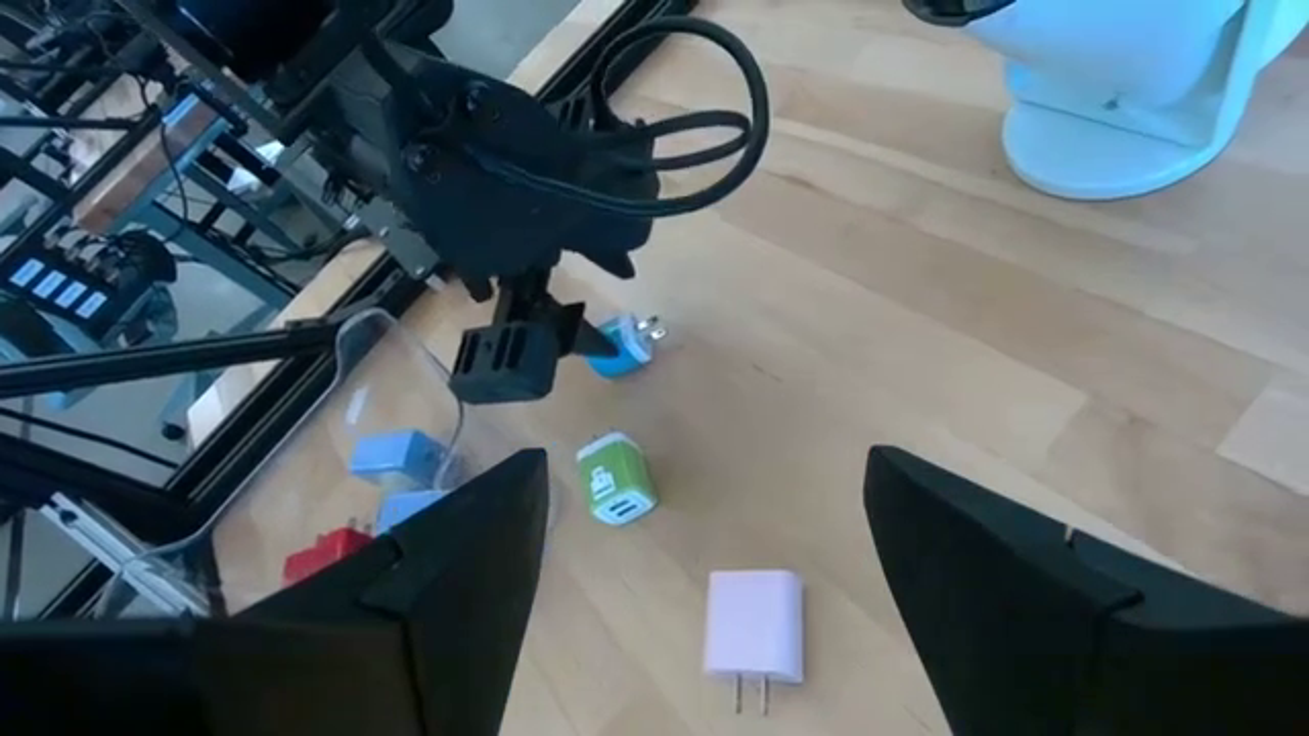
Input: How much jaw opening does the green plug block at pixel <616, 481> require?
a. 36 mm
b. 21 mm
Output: a
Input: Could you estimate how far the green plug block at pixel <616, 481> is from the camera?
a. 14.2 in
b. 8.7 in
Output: a
